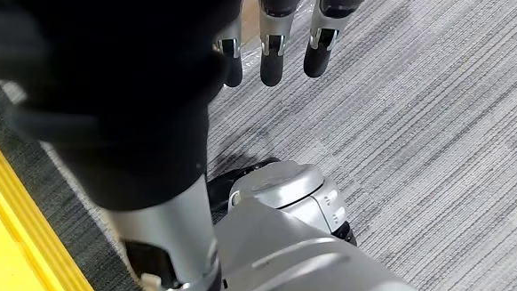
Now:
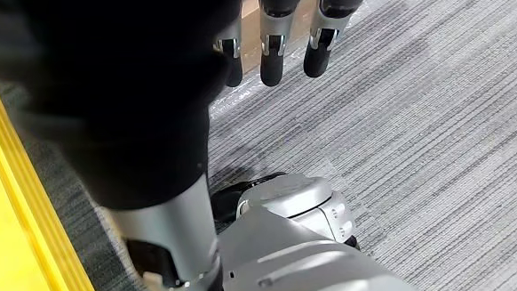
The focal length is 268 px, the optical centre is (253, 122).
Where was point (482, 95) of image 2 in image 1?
[468, 59]
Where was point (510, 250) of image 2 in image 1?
[504, 212]
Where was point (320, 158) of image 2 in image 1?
[310, 139]
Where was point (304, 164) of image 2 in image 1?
[294, 146]
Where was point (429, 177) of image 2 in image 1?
[419, 148]
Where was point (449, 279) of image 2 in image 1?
[446, 246]
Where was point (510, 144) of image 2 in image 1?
[499, 107]
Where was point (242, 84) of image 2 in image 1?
hidden
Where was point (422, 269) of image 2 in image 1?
[418, 238]
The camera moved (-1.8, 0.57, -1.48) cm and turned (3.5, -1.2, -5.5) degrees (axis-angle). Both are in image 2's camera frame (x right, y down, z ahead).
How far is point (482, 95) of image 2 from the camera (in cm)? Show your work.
In image 1: (468, 59)
Lens distortion: small
With the camera's turn undone = (468, 59) rotated by (-3.5, 1.2, 5.5) degrees = (479, 96)
Disparity in x = 479 − 482 = -3 px, too small to triangulate
Depth by eye ≈ 55.5 cm
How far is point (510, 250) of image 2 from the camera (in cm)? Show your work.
In image 1: (504, 212)
Lens distortion: small
With the camera's turn undone = (504, 212) rotated by (-3.5, 1.2, 5.5) degrees = (510, 258)
Disparity in y = 258 − 250 = 8 px, too small to triangulate
Depth by eye ≈ 49.5 cm
